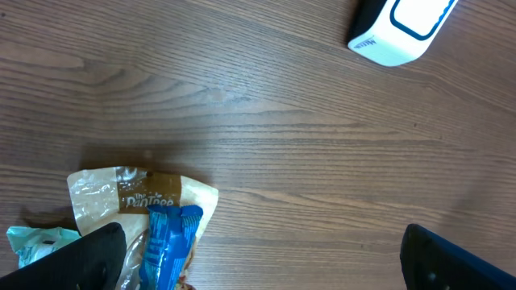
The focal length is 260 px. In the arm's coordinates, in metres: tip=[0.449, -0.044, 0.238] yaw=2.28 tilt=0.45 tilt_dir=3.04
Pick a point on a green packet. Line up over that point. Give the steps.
Green packet: at (35, 242)
Spot straight below the gripper: (193, 143)
Error right in the image: about -0.159 m
Error up in the image: about -0.090 m
Image right, in the arm's axes = (cos(yaw), sin(yaw)) = (cos(2.28), sin(2.28)) = (-0.651, 0.759)
Image up, in the arm's axes = (-sin(yaw), cos(yaw)) = (-0.759, -0.651)
Move = error right * image right + error up * image up = -0.159 * (-0.651, 0.759) + (-0.090) * (-0.759, -0.651) = (0.172, -0.062) m
Target = tip + move = (0.449, -0.044) + (0.172, -0.062) = (0.621, -0.106) m
Distance to move = sqrt(0.172^2 + (-0.062)^2) = 0.183 m
Lined up before moving (within 0.02 m)? 0.183 >= 0.02, so no
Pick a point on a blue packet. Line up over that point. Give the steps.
Blue packet: at (174, 221)
Spot straight below the gripper: (193, 143)
Error right in the image: about -0.026 m
Error up in the image: about -0.071 m
Image right, in the arm's axes = (cos(yaw), sin(yaw)) = (cos(2.28), sin(2.28)) = (-0.651, 0.759)
Image up, in the arm's axes = (-sin(yaw), cos(yaw)) = (-0.759, -0.651)
Move = error right * image right + error up * image up = -0.026 * (-0.651, 0.759) + (-0.071) * (-0.759, -0.651) = (0.071, 0.026) m
Target = tip + move = (0.449, -0.044) + (0.071, 0.026) = (0.520, -0.018) m
Distance to move = sqrt(0.071^2 + 0.026^2) = 0.076 m
Lined up before moving (within 0.02 m)? 0.076 >= 0.02, so no
